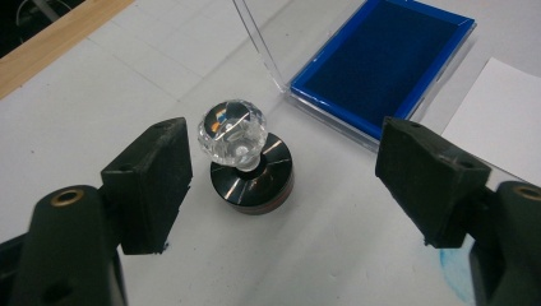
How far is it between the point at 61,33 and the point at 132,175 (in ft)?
1.22

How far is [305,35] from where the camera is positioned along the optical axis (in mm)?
252

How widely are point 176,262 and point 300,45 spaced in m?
0.20

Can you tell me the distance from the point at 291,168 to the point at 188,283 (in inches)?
3.72

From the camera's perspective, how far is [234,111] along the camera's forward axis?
0.13 m

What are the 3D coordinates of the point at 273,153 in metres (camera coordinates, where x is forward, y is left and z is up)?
(0.173, -0.003, -0.001)

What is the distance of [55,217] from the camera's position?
0.06 m

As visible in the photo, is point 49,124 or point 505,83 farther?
point 49,124

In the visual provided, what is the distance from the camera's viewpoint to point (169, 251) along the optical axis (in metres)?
0.18

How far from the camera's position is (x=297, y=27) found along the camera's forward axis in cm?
25.8

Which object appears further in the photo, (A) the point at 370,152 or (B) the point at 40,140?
(B) the point at 40,140

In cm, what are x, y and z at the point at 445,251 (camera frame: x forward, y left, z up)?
(15.9, -10.2, -5.8)

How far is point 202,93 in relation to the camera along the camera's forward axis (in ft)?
0.78

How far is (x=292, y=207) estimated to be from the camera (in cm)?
18.2

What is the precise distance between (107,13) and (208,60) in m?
0.18

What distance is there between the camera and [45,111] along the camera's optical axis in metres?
0.25

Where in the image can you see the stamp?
(248, 161)

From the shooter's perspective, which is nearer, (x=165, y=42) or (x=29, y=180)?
(x=29, y=180)
